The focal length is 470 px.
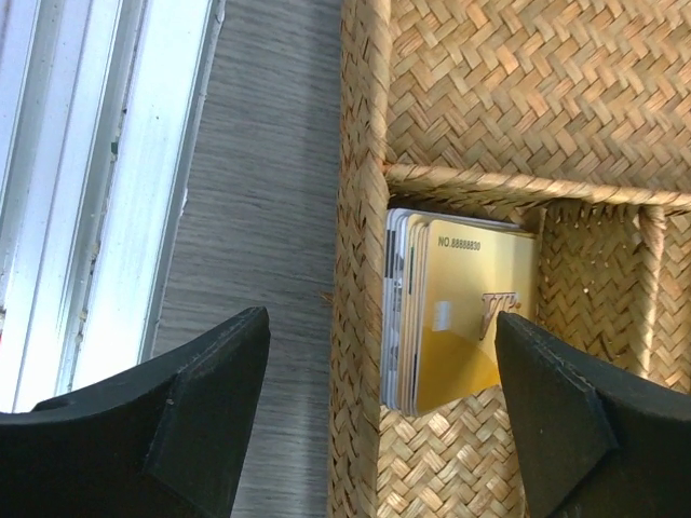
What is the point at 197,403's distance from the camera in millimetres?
96

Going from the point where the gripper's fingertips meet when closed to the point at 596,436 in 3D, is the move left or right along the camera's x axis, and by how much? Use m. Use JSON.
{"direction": "right", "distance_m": 0.031}

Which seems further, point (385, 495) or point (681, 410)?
point (385, 495)

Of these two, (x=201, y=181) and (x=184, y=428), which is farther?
(x=201, y=181)

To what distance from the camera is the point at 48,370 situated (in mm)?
189

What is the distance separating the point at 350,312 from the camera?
14.6 cm

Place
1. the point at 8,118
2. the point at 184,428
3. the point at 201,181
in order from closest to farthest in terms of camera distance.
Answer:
the point at 184,428 → the point at 201,181 → the point at 8,118

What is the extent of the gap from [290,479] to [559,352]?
0.126 metres

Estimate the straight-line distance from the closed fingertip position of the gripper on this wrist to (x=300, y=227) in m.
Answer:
0.049

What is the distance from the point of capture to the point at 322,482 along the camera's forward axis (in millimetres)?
184

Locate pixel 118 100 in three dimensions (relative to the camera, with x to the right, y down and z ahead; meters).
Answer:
(-0.085, -0.059, 0.183)

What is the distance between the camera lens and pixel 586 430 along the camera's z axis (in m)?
0.078

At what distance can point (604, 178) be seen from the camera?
0.187m

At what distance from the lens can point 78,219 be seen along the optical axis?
18.5cm

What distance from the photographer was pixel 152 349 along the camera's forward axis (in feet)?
0.569

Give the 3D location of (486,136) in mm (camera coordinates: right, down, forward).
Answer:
(56, -48, 180)

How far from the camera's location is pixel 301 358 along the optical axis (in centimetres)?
17.9

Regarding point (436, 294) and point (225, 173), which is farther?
point (225, 173)

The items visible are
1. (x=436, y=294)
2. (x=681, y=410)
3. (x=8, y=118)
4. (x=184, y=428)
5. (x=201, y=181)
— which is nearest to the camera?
(x=681, y=410)

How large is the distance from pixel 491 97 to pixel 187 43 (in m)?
0.119

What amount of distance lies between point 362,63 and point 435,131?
0.048 metres

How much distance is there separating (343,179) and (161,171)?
0.250 feet

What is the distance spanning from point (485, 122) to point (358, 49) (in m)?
0.062

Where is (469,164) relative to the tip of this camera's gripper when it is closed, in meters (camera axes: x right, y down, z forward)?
(0.038, -0.056, 0.030)

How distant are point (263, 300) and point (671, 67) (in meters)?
0.198

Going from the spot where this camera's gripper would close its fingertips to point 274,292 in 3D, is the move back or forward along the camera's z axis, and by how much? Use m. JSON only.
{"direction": "forward", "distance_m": 0.027}

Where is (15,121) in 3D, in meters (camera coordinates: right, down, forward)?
(-0.132, -0.055, 0.198)
